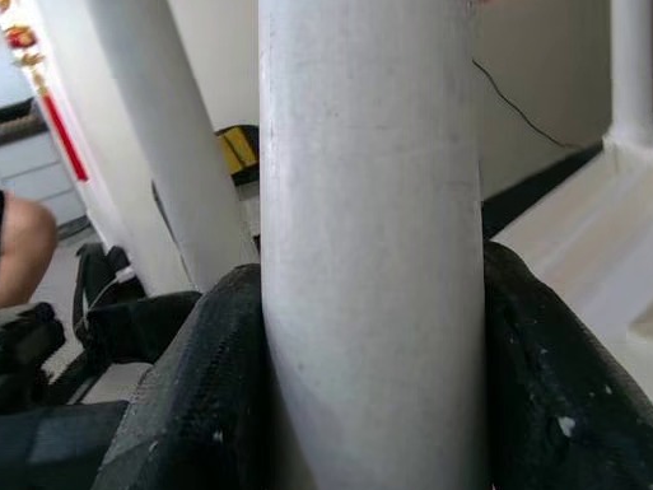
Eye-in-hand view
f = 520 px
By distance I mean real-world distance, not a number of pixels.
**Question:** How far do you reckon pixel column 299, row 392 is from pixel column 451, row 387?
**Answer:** 2.0 cm

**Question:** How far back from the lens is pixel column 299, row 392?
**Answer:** 6.8 cm

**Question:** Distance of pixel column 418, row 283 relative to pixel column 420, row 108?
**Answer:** 2.2 cm

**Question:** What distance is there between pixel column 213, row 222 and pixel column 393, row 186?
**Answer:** 17.6 cm

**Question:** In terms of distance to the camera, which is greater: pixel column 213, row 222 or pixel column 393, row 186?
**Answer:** Pixel column 213, row 222

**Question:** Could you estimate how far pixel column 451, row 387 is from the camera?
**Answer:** 6.8 cm

